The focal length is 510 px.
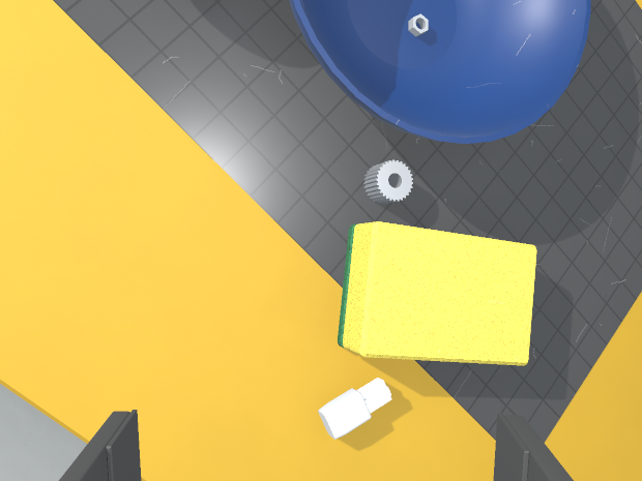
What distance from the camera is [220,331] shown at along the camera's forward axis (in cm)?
24.9

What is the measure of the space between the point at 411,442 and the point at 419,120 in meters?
0.175

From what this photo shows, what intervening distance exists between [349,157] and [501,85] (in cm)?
9.6

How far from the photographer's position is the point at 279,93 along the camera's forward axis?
0.262 metres

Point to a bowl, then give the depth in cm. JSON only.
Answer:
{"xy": [468, 48], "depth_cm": 29.8}

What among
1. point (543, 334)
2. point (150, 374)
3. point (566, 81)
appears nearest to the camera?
point (150, 374)

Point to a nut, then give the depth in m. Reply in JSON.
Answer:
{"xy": [422, 25], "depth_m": 0.286}

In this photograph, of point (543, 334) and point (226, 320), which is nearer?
point (226, 320)

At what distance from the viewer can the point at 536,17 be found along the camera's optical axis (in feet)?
0.950

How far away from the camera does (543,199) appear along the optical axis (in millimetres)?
322

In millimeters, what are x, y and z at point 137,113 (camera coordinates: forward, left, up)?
(237, 87, 60)

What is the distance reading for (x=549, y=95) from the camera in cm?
26.5

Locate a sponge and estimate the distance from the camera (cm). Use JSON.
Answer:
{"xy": [436, 296], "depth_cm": 25.7}

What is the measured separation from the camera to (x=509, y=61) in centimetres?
29.1

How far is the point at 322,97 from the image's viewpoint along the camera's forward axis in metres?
0.270

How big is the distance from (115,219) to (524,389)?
0.253 m

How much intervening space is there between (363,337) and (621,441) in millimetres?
219

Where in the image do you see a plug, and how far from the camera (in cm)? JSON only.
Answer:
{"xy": [353, 408], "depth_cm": 26.0}

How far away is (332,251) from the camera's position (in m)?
0.270

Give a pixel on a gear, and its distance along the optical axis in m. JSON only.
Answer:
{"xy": [380, 182], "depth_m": 0.264}

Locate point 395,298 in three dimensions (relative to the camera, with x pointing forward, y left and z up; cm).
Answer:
(24.8, -3.6, -2.8)

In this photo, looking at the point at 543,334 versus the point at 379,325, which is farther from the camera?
the point at 543,334
